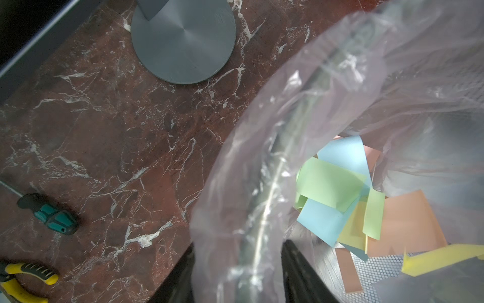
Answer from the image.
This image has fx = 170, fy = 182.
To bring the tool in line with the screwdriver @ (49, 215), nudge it left.
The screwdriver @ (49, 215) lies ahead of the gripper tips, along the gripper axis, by 14.2 centimetres.
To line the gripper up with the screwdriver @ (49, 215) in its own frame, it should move 31.7 centimetres to the left and 12.7 centimetres down.
